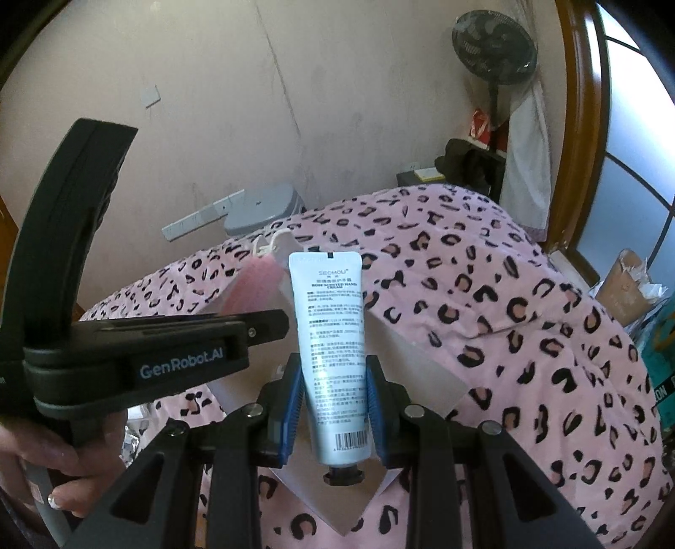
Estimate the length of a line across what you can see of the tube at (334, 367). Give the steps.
True span: about 2.7 cm
Opposite edges: (302, 369), (365, 366)
Apparent span = sqrt((365 - 302)^2 + (369 - 366)^2) = 63 px
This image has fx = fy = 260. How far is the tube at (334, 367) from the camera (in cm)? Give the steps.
Distance from the camera = focal length * true span / apparent span = 260 * 2.7 / 63 = 11.1 cm
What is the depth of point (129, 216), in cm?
101.3
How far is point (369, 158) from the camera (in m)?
1.100
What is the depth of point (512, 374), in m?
0.248
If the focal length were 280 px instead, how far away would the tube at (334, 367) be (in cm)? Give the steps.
Distance from the camera = focal length * true span / apparent span = 280 * 2.7 / 63 = 12.0 cm
